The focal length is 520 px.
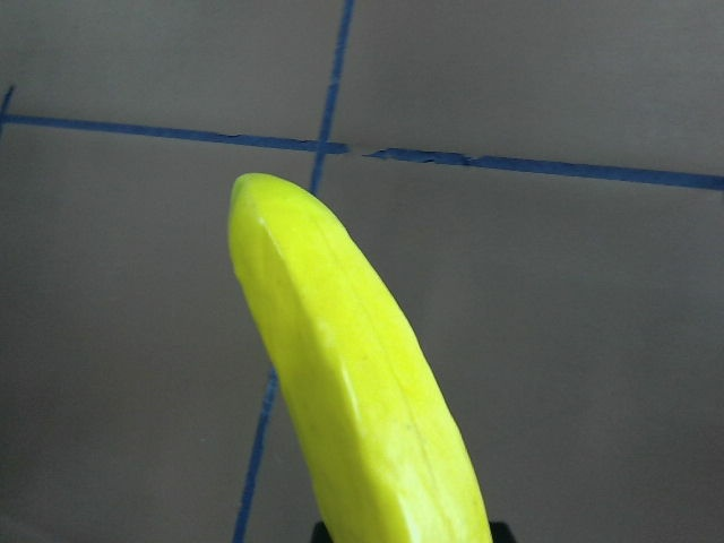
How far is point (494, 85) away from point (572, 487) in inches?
12.01

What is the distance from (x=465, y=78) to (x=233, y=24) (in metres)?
0.238

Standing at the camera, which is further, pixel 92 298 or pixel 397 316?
pixel 92 298

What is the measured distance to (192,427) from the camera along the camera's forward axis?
45.6cm

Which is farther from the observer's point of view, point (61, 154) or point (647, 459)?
point (61, 154)

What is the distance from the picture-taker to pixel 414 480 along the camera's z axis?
11.6 cm

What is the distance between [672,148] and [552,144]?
0.266 ft

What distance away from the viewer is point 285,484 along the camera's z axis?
422 mm

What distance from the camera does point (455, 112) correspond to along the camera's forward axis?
0.425 metres

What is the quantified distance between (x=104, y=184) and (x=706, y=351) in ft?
1.772

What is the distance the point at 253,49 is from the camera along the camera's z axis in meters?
0.495

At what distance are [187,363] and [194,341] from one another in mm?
21

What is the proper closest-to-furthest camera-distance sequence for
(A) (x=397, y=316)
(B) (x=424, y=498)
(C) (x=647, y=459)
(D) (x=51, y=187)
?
(B) (x=424, y=498) → (A) (x=397, y=316) → (C) (x=647, y=459) → (D) (x=51, y=187)

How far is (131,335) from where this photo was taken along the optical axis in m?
0.491

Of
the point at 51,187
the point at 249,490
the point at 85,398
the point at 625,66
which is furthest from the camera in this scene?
the point at 51,187

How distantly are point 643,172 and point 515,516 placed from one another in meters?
0.261

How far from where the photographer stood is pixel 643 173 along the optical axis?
1.231 feet

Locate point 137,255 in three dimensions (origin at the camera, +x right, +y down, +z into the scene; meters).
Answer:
(-0.217, -0.014, 0.502)

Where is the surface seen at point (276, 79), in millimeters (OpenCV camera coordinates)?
(-80, -175, 482)

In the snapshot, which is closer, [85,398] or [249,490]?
[249,490]

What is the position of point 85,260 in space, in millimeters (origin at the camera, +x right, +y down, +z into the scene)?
(-277, -9, 521)

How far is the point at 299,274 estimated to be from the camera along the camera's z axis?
138 millimetres

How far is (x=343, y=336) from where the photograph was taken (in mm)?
130
